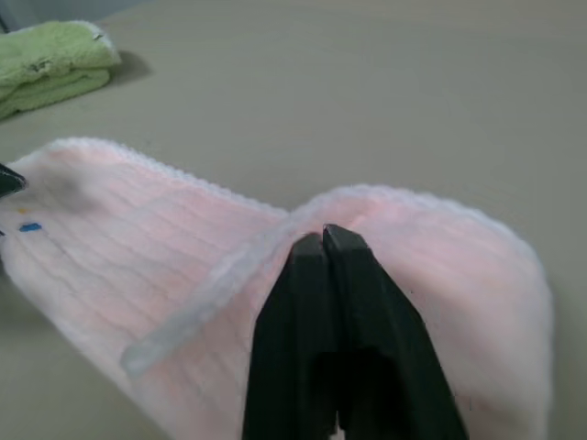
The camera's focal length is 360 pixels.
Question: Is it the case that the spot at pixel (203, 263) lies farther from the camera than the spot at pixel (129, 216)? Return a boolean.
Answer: False

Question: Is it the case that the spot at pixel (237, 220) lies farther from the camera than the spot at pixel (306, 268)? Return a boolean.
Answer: True

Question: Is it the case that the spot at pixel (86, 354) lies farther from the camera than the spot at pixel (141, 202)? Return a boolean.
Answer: False

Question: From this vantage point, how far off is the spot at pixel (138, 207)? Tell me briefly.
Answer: 233 mm, roughly.

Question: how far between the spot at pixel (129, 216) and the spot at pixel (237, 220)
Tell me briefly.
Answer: About 72 mm, straight-line.

